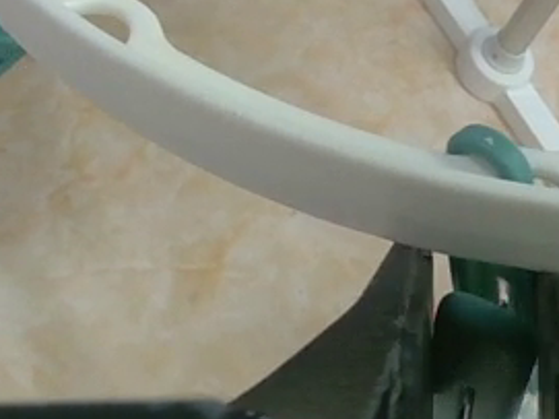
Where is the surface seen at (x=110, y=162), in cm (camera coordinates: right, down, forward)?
(-10.0, -3.1, 58.6)

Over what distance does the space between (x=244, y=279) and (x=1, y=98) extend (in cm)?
18.3

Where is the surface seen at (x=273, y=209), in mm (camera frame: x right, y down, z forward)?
(-2, -1, 600)

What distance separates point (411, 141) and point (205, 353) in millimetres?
217

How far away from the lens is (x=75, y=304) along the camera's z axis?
1.787 ft

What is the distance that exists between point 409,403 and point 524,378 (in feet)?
0.158

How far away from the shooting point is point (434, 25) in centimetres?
70.8

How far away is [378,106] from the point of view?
65.9cm

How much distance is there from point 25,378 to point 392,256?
0.427m

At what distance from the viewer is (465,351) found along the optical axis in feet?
0.390

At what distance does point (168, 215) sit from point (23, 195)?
0.081 meters

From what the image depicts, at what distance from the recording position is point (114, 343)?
21.23 inches

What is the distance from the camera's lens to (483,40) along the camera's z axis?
2.210 feet

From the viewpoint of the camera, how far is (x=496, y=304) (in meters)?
0.120

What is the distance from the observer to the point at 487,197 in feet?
0.370

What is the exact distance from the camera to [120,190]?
1.902 feet

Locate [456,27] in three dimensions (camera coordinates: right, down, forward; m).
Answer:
(0.140, -0.144, 0.694)
